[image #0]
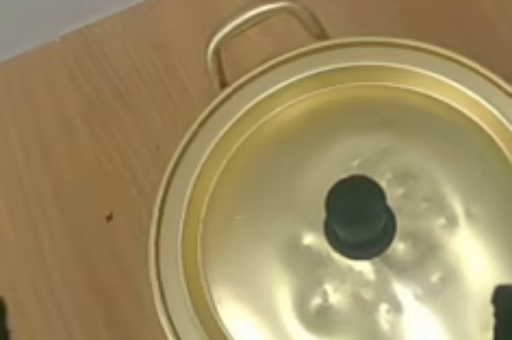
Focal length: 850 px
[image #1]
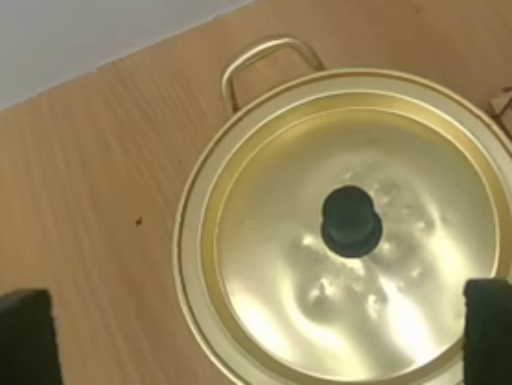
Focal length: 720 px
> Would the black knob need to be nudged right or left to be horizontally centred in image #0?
left
